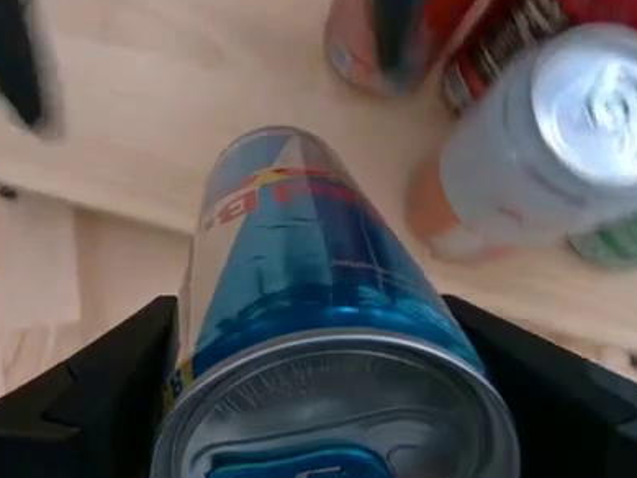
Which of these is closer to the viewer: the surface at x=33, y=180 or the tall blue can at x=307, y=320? The tall blue can at x=307, y=320
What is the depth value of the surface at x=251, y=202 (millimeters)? 99mm
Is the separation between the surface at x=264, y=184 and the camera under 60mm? Nope
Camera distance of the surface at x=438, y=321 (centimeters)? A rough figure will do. 7cm
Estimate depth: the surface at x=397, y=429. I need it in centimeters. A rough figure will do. 7cm
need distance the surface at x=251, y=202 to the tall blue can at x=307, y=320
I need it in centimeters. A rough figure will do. 4cm
